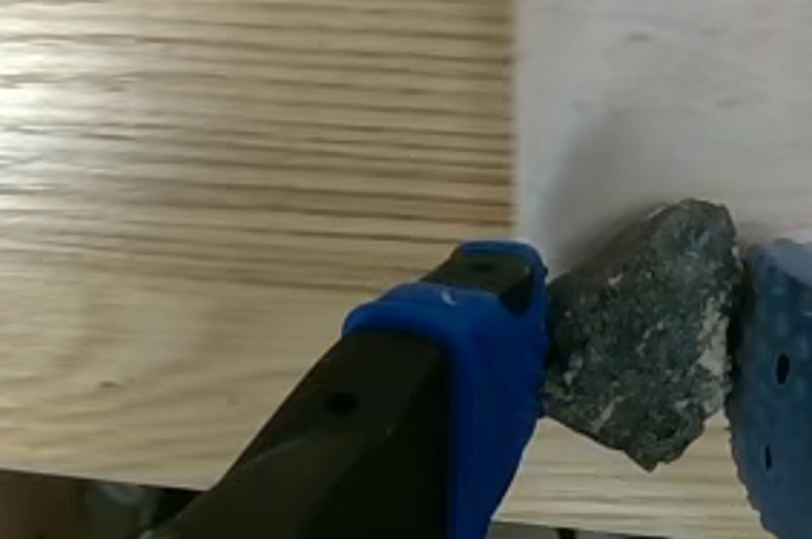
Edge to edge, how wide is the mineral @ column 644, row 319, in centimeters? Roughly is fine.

2

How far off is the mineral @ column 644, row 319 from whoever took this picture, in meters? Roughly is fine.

0.14

